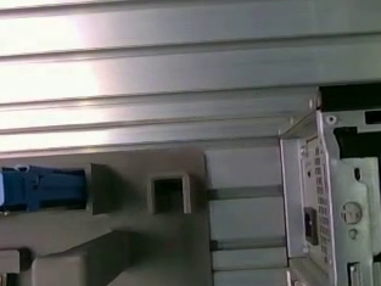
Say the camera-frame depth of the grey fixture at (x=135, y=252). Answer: That's 14.8 inches.
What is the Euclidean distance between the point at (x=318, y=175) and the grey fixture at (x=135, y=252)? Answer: Estimated: 6.2 inches.
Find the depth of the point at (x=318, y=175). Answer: It's roughly 12.0 inches from the lens.
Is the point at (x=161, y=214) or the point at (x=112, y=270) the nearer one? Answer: It looks like the point at (x=112, y=270) is nearer.
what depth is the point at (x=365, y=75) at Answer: I'd estimate 14.9 inches.
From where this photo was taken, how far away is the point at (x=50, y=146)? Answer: Approximately 15.5 inches.
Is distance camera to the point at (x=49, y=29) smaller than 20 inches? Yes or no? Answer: Yes
